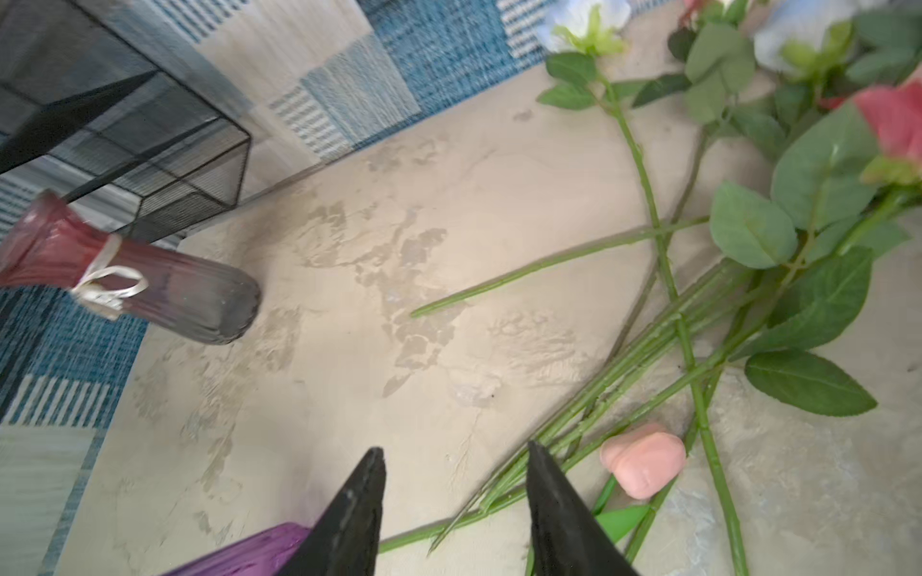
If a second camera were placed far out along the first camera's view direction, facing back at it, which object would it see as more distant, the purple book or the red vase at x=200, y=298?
The purple book.
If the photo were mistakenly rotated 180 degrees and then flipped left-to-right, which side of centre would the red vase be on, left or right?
Left.
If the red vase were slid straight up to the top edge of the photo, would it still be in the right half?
No.
